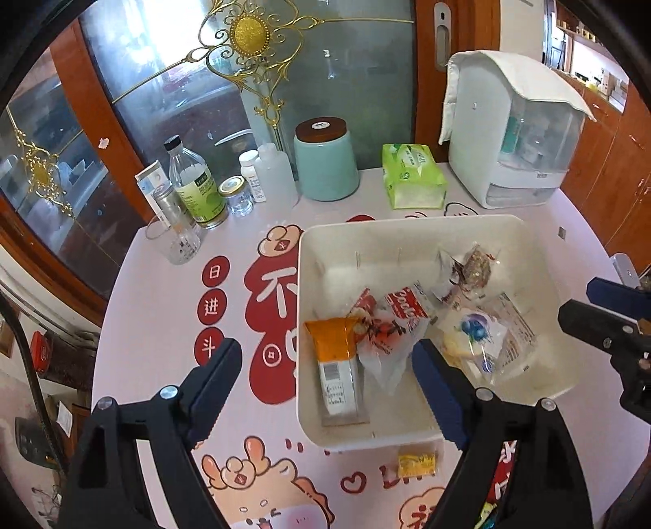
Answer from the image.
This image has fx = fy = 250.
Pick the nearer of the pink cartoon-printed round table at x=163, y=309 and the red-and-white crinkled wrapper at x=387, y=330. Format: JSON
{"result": "red-and-white crinkled wrapper"}
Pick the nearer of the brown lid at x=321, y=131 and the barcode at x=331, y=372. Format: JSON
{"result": "barcode"}
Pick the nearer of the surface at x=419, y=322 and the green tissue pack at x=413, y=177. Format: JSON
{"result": "surface at x=419, y=322"}
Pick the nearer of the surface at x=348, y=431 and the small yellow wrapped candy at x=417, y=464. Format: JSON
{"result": "small yellow wrapped candy at x=417, y=464"}
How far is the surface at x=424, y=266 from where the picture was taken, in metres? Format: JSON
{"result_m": 0.346}
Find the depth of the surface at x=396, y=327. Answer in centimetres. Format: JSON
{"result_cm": 24.9}
